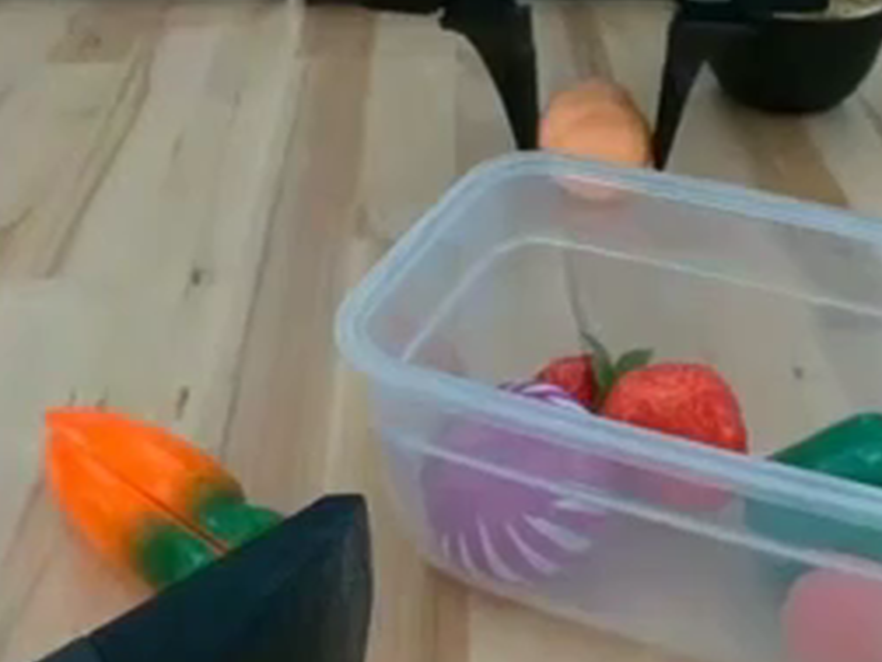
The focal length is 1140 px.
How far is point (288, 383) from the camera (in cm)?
39.1
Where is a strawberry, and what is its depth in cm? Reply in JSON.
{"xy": [677, 401], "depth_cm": 32.4}
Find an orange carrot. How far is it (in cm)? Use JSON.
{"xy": [148, 478], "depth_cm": 30.2}
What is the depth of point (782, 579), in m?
0.258
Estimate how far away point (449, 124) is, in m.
0.563
